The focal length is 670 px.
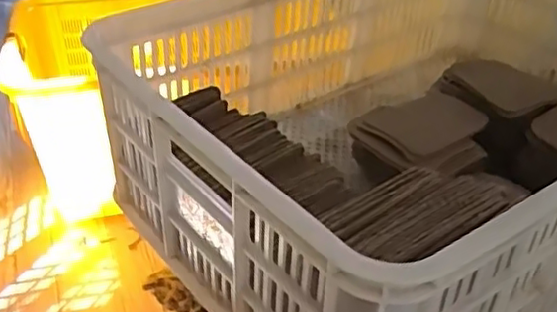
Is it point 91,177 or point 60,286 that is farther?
point 91,177

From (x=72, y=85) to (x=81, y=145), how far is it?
8.96 inches

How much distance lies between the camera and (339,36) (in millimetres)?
910

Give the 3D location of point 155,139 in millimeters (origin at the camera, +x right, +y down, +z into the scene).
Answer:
(-108, -14, 576)

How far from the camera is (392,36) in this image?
0.976 meters

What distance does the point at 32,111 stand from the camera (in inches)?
58.74

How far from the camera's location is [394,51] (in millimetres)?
995

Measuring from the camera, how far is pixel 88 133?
1.580m

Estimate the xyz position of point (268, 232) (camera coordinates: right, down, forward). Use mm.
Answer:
(-8, 55, 479)

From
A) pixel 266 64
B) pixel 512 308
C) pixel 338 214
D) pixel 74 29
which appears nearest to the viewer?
pixel 338 214

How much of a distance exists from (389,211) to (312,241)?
7.1 centimetres

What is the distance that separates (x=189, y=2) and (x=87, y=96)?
815 mm

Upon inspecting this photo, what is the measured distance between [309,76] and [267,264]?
1.506 ft

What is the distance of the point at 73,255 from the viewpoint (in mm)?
1596

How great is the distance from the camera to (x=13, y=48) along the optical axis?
162.2cm

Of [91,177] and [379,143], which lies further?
[91,177]

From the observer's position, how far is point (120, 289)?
1463 mm

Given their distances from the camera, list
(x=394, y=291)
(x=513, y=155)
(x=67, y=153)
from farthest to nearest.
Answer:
(x=67, y=153) → (x=513, y=155) → (x=394, y=291)

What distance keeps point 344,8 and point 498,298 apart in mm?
475

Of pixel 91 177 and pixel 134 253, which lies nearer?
pixel 134 253

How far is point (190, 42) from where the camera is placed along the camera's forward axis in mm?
742

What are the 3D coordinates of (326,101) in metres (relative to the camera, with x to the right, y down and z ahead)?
(0.067, -0.078, 0.951)

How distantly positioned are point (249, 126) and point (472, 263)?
0.352 meters
